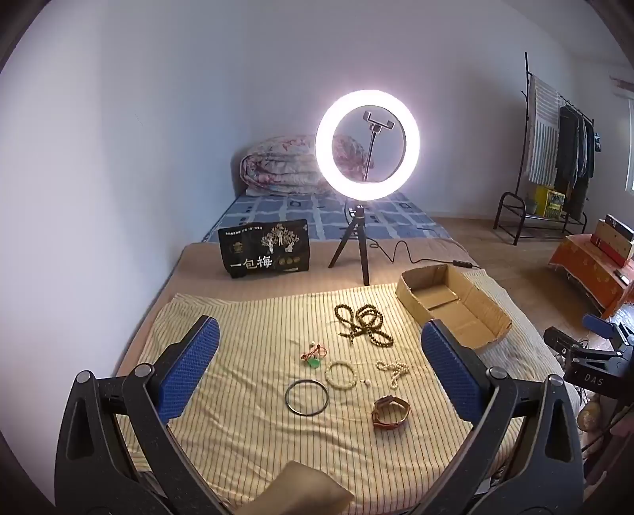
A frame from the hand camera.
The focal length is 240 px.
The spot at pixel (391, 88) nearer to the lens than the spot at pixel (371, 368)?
no
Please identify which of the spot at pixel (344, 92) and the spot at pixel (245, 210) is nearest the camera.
the spot at pixel (245, 210)
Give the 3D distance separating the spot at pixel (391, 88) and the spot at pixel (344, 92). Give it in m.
around 0.362 m
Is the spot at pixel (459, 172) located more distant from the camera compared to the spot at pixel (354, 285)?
yes
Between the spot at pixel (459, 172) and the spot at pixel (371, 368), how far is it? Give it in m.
around 2.020 m
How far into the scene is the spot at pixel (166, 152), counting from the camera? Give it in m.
around 0.568 m
